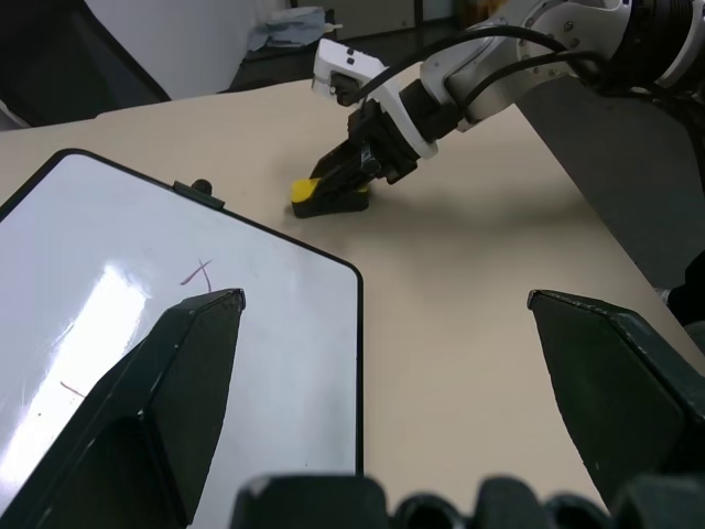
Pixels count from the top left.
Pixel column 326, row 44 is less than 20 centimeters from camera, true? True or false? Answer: False.
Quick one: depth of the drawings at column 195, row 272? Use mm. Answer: Maybe 241 millimeters.
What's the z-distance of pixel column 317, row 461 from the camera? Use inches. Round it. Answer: Around 8 inches.
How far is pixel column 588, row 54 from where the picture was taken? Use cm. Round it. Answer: Depth: 27 centimeters.
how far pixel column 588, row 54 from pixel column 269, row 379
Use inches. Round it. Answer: Just about 11 inches.
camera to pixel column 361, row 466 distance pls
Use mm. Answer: It's about 226 millimeters away.
